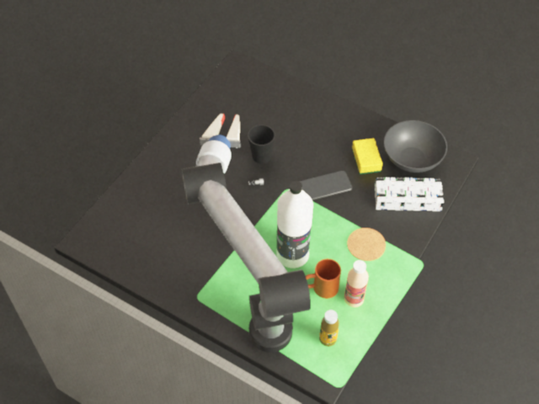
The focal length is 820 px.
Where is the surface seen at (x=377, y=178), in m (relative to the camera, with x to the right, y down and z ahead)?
(0.307, -0.068, 2.328)

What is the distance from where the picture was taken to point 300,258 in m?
2.17

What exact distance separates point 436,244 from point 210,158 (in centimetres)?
131.7

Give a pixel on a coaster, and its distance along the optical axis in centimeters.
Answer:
[366, 244], 224.1 centimeters

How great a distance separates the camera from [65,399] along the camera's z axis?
104.00 inches

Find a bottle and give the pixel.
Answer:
(356,284)

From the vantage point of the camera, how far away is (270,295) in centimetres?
164.5

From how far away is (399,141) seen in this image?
243.9 cm

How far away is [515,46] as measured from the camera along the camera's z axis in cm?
358.3

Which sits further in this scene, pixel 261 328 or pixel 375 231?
pixel 375 231

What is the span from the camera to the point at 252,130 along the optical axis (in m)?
2.36

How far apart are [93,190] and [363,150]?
47.26 inches

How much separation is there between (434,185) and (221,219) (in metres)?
0.77

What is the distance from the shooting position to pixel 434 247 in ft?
9.79

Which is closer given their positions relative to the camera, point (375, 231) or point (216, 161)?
point (216, 161)

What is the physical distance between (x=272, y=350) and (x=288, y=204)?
0.37 metres

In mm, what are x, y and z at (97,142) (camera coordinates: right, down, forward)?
(-684, -236, 3261)

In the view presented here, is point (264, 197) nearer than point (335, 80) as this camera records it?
Yes

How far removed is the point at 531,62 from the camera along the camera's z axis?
11.573ft
